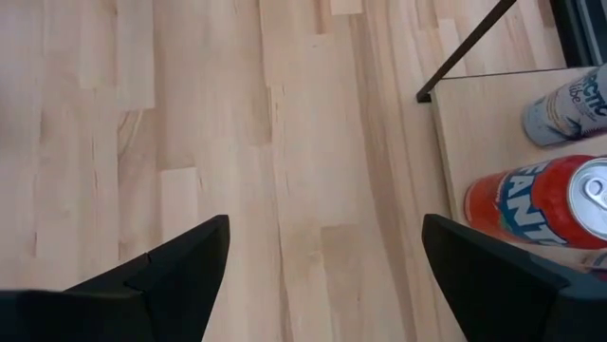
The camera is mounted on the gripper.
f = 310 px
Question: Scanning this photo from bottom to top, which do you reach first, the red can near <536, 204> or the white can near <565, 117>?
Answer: the red can

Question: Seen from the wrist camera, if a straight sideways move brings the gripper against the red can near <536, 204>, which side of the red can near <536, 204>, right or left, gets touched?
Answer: left

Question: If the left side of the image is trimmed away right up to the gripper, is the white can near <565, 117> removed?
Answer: no

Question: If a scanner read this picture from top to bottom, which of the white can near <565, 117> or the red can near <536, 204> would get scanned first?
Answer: the white can

